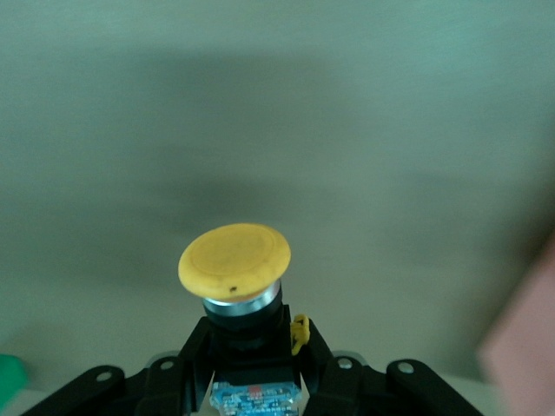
**Question:** Tell me the distance from the viewpoint to the spot at pixel (359, 147). Roughly is fine.
**Answer:** Approximately 27 centimetres.

**Question:** Tell me the distance from the viewpoint to the spot at pixel (211, 22). Roughly is fine.
**Answer:** Approximately 25 centimetres.

**Question:** Tell me the distance from the viewpoint to the spot at pixel (351, 229). Roughly is fine.
**Answer:** Approximately 30 centimetres.

**Question:** Tell me the distance from the viewpoint to the spot at pixel (465, 234). Roughly is fine.
**Answer:** Approximately 29 centimetres.

**Question:** Tell me the distance from the viewpoint to the spot at pixel (256, 389). Roughly is fine.
**Answer:** Approximately 13 centimetres.

**Question:** Tell me the distance from the viewpoint to the spot at pixel (531, 226). Roughly is fine.
**Answer:** Approximately 28 centimetres.

**Question:** Quick one: depth of the spot at pixel (260, 45)? Roughly is fine.
**Answer:** Approximately 25 centimetres.

